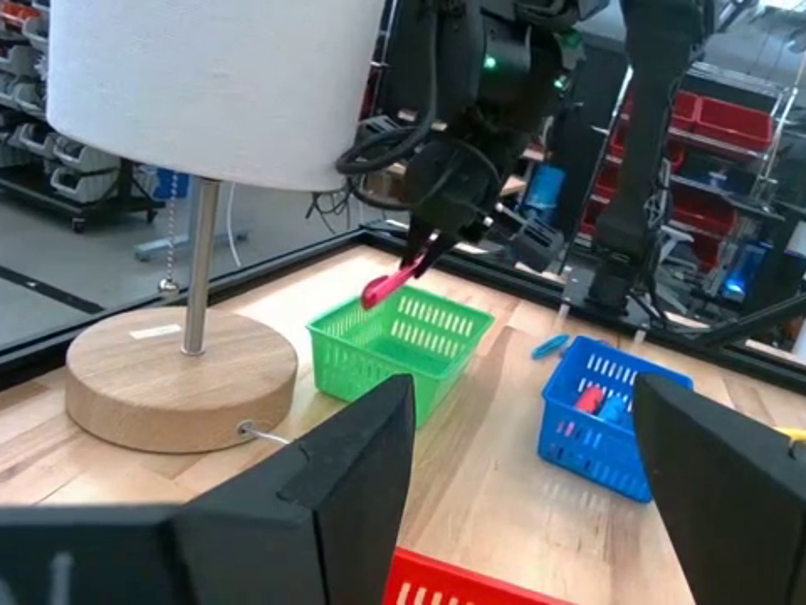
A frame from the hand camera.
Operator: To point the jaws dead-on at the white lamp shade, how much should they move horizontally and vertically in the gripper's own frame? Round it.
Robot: 14 cm to the left, 7 cm up
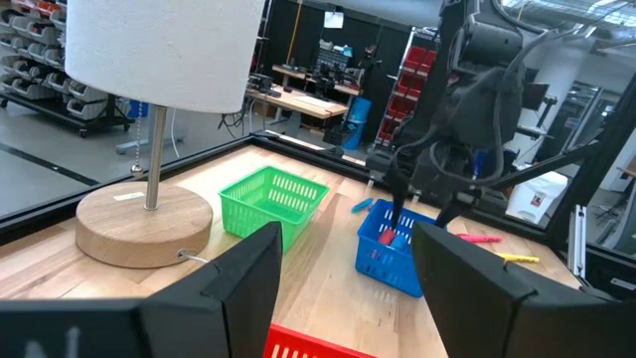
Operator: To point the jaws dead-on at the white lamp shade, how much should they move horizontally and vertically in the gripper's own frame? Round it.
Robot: 14 cm to the left, 7 cm up
